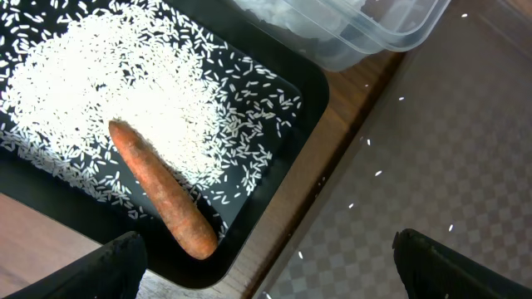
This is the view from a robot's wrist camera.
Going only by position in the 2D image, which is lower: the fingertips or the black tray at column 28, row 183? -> The fingertips.
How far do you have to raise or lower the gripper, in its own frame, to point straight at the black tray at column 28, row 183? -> Down by 1.5 inches.
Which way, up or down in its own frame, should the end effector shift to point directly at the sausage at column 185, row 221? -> Down.
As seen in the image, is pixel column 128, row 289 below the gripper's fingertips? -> Yes.
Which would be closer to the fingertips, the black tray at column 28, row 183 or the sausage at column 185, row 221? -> The sausage.
